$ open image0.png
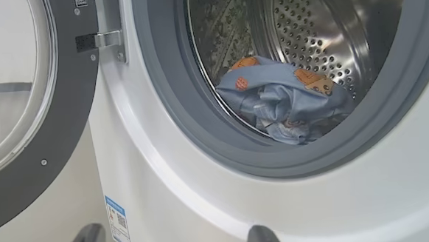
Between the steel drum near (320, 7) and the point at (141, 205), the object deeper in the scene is the steel drum near (320, 7).
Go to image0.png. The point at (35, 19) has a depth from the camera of 45.1 cm.
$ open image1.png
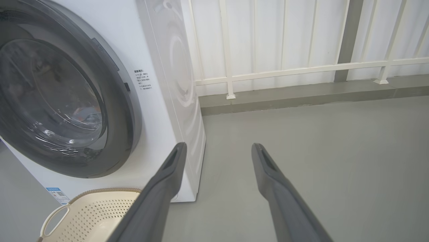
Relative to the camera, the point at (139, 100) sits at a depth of 42.7 cm.
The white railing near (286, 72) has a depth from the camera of 129.4 cm.
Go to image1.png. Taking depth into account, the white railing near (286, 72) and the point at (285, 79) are 10.2 cm apart.
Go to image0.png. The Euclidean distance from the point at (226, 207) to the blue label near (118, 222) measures 29.9 cm.
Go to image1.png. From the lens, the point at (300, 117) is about 111.9 cm away.
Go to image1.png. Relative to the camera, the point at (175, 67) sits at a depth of 53.8 cm.
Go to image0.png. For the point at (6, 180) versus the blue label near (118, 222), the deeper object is the blue label near (118, 222).
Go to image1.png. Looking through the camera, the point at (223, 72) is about 137.5 cm away.
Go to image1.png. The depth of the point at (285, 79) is 138.8 cm.
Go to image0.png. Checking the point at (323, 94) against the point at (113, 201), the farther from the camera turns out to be the point at (113, 201).
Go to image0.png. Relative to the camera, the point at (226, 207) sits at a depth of 47.4 cm.
